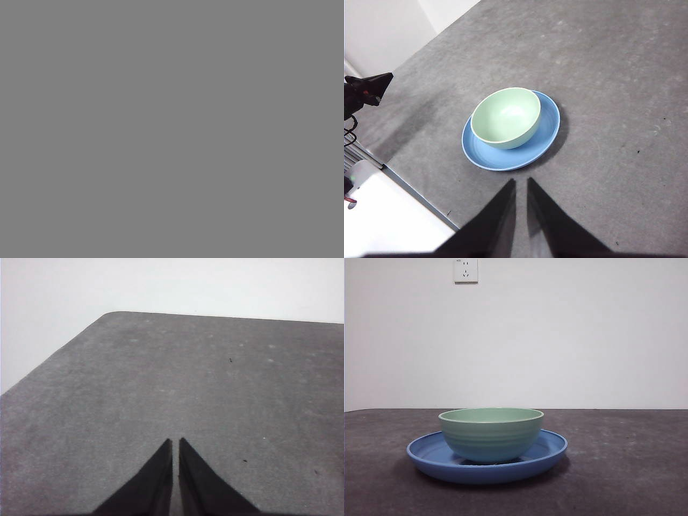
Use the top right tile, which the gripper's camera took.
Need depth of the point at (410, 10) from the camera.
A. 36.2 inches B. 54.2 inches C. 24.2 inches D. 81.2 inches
B
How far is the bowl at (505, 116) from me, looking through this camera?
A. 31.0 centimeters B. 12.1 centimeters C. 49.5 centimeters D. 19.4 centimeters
C
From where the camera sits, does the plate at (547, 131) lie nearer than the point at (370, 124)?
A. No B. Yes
B
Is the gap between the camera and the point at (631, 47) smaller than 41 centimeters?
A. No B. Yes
A
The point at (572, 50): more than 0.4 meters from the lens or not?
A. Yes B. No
A
